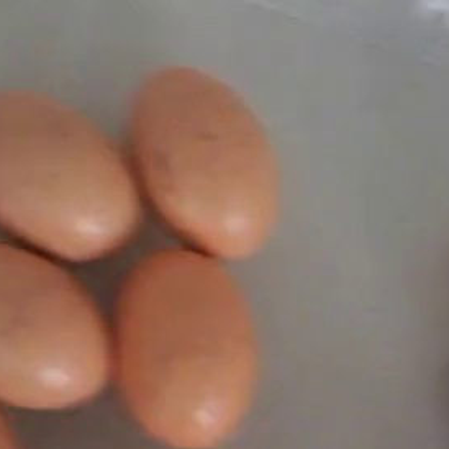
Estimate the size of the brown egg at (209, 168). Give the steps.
Actual size ≈ 5.8 cm
Edge pixels: (160, 70), (251, 252)
Size in pixels = √((251 − 160)² + (252 − 70)²) = 203 px
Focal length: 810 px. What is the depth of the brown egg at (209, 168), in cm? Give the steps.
Depth = focal length × actual size ÷ size in pixels = 810 × 5.8 ÷ 203 = 23.1 cm
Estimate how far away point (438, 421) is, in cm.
29.1
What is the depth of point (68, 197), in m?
0.22
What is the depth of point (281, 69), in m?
0.29
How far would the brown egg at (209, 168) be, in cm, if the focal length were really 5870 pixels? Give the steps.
Depth = focal length × actual size ÷ size in pixels = 5870 × 5.8 ÷ 203 = 167.7 cm
